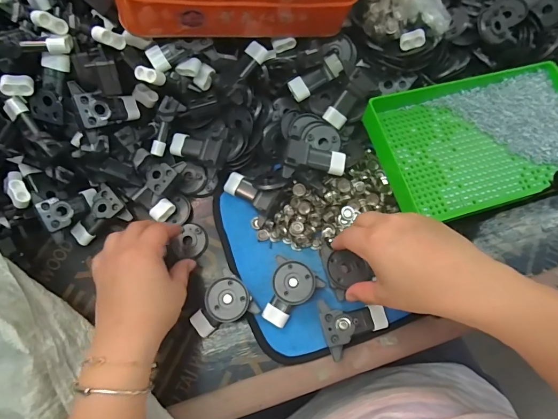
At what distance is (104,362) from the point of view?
26.6 centimetres

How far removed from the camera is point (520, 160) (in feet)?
1.320

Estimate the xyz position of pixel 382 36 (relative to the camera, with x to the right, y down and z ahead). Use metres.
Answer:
(0.115, -0.193, 0.395)

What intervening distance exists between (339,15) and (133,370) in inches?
15.30

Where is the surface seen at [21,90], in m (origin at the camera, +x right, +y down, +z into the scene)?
(-0.238, -0.110, 0.329)

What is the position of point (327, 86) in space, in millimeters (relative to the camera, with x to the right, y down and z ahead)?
(55, -141, 407)

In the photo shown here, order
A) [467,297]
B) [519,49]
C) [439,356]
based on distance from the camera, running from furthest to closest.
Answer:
[439,356] > [519,49] > [467,297]

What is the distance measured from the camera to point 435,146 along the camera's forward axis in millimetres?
400

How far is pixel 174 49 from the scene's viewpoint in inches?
14.15

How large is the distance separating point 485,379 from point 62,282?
0.537m

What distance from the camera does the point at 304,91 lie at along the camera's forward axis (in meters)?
0.397

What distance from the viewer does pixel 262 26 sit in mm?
358

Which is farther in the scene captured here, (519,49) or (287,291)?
(519,49)

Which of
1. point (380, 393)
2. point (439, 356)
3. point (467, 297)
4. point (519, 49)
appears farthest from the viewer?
point (439, 356)

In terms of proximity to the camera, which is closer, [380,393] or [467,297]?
[467,297]

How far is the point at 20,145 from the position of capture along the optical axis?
35.6cm

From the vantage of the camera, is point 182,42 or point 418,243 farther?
point 182,42

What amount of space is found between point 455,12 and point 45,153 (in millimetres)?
476

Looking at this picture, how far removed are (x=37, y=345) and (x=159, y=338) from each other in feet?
0.406

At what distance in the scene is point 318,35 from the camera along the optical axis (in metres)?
0.388

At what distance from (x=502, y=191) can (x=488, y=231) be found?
1.83 inches

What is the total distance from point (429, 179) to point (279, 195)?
0.164 meters

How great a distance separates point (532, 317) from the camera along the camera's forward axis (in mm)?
250
